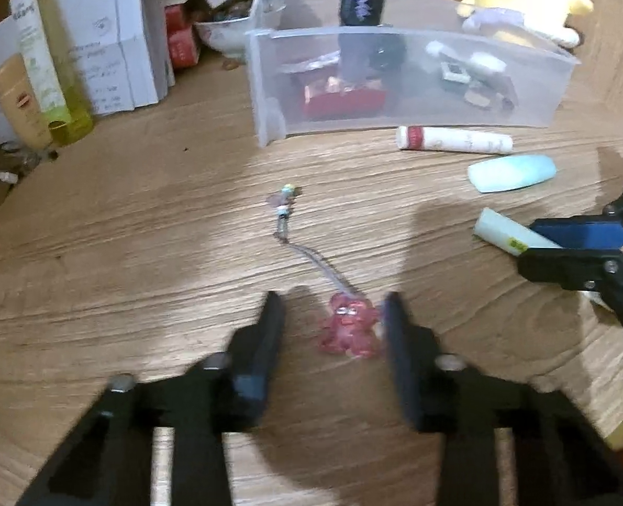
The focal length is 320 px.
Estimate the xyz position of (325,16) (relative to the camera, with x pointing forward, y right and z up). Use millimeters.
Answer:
(254, 10, 232)

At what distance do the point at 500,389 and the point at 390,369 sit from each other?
53 mm

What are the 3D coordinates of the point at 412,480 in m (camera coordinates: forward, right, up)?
(0.089, 0.034, -0.082)

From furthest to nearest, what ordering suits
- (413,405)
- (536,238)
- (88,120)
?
(88,120) → (536,238) → (413,405)

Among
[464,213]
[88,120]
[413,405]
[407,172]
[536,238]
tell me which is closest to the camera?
[413,405]

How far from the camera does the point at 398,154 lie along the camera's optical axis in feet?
0.629

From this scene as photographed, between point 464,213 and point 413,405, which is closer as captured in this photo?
point 413,405

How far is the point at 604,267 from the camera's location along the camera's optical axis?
9.0cm

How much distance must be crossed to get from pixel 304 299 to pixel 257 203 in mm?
63

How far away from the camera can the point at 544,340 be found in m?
0.114

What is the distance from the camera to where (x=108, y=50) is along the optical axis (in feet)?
0.633

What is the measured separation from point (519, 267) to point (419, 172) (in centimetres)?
8.2

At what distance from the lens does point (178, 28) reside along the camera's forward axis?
239 millimetres

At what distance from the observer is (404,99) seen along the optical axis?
188 mm

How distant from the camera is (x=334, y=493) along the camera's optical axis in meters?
0.089

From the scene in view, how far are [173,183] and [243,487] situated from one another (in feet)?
0.551

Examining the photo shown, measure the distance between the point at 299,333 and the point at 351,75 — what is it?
0.146 metres

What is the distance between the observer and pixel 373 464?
95mm

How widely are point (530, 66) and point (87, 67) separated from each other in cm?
37.0

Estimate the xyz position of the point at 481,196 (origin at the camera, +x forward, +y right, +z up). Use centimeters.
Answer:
(16.7, 9.9, 3.2)

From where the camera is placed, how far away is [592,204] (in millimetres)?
159

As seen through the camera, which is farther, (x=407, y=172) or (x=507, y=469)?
(x=407, y=172)

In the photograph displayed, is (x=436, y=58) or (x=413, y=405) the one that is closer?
(x=413, y=405)
